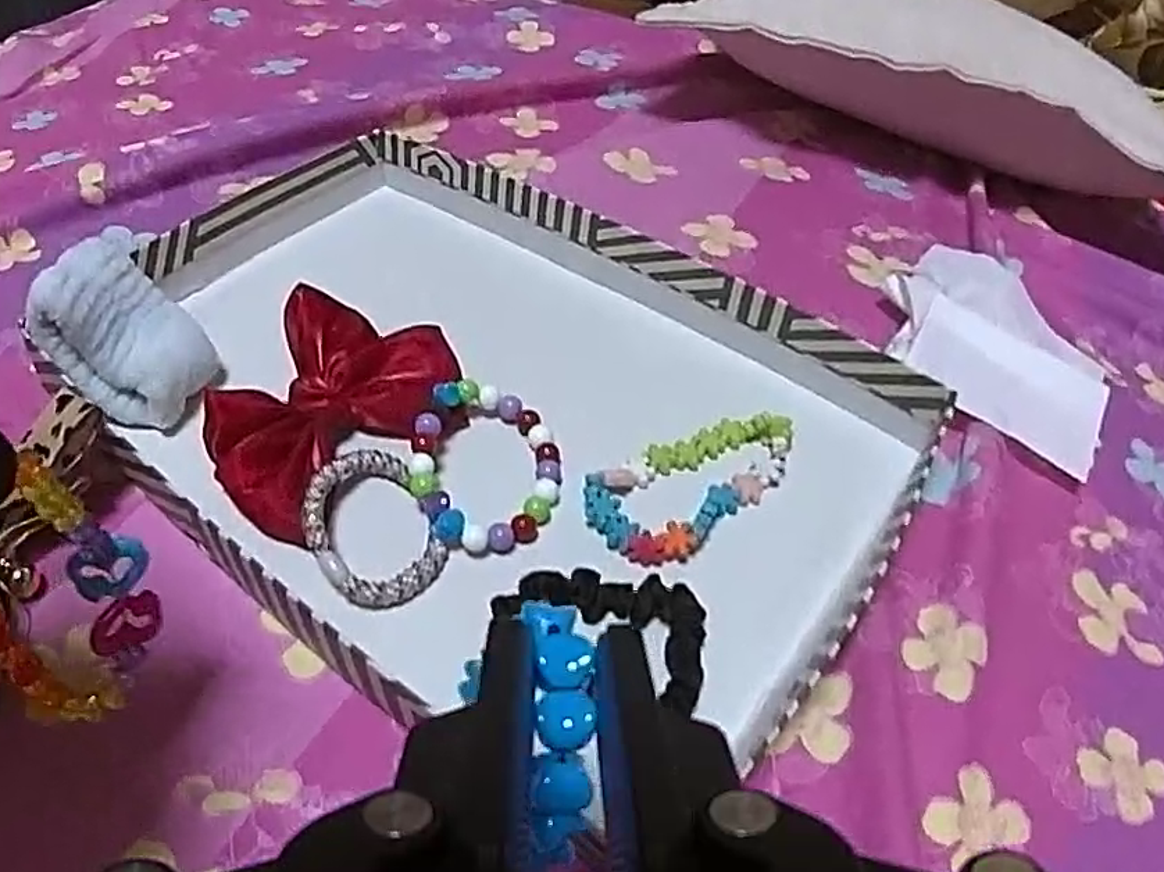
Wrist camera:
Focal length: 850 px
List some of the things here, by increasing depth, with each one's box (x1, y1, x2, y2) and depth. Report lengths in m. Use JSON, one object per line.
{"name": "black beaded bracelet", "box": [490, 568, 707, 716], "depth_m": 0.271}
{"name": "red velvet bow", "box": [203, 283, 461, 547], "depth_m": 0.300}
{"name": "colorful beaded bracelet", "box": [582, 414, 793, 567], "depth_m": 0.302}
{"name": "silver hair tie", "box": [301, 450, 449, 610], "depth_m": 0.305}
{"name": "light blue scrunchie", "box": [25, 226, 219, 430], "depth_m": 0.312}
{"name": "colorful beaded bracelet", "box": [407, 379, 563, 555], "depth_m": 0.323}
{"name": "white striped box", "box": [104, 132, 953, 766], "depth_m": 0.332}

